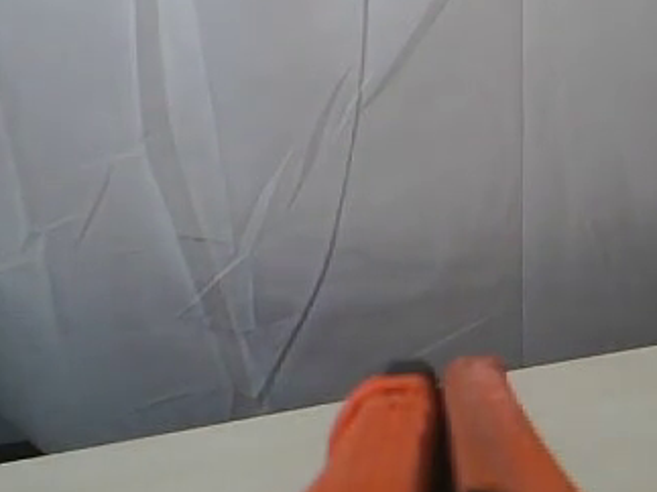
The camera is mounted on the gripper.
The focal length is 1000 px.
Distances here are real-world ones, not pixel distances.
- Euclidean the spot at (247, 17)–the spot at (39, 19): 14.7 cm
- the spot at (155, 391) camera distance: 90.3 cm
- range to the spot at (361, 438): 9.7 cm
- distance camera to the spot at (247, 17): 76.0 cm
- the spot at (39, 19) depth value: 74.1 cm
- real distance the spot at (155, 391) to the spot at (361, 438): 82.7 cm
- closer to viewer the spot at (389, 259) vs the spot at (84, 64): the spot at (84, 64)
